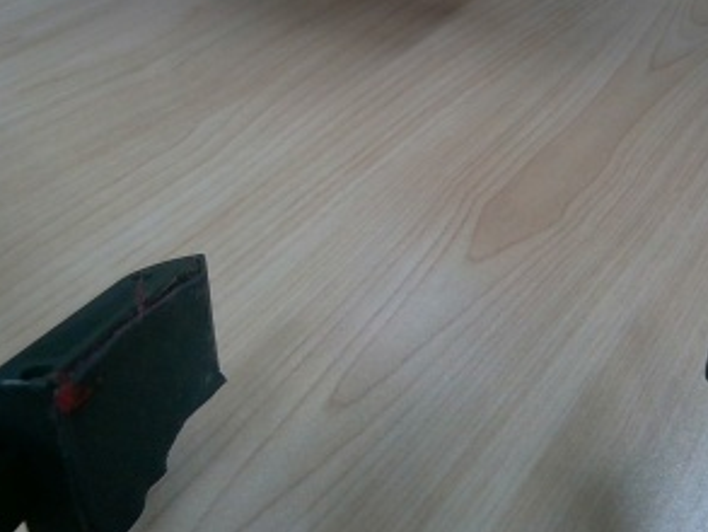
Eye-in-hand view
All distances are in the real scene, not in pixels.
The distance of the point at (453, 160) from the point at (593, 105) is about six centimetres.
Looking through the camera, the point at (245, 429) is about thirteen centimetres away.
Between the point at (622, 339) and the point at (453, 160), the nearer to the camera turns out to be the point at (622, 339).
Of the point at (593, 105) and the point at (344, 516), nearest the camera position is the point at (344, 516).
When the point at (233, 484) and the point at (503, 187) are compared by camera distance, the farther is the point at (503, 187).
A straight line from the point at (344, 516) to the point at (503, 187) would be eleven centimetres long.
